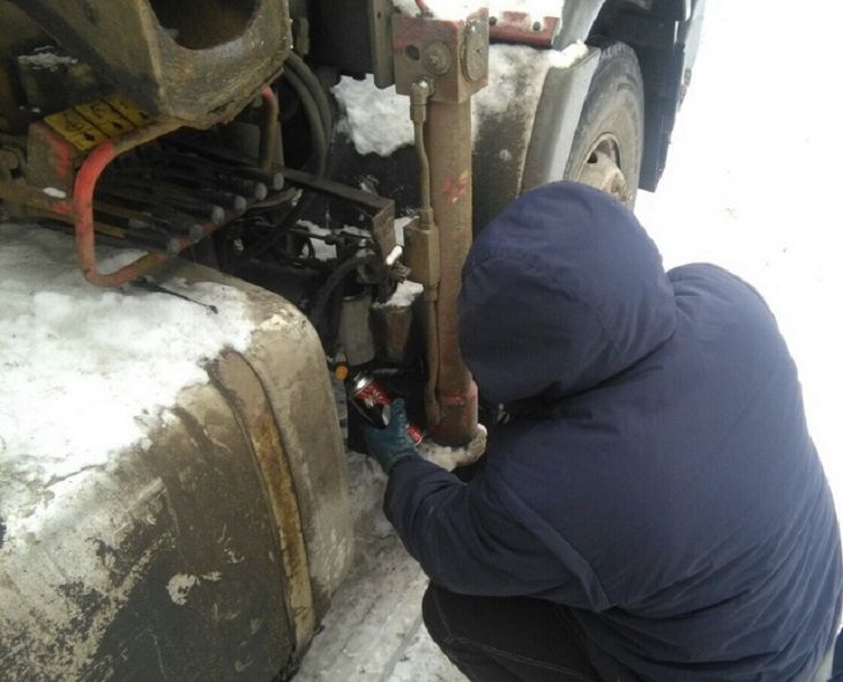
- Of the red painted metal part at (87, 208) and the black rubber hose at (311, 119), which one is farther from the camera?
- the black rubber hose
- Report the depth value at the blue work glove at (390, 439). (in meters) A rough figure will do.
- 2.7 m
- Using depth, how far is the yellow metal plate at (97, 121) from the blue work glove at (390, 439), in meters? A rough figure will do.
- 1.0 m
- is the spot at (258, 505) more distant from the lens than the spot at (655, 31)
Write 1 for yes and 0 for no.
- 0
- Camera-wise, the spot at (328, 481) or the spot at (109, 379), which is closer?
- the spot at (109, 379)
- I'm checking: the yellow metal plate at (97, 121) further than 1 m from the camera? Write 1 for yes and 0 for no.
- 1
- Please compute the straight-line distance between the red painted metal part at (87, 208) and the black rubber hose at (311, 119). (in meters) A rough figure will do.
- 0.7 m
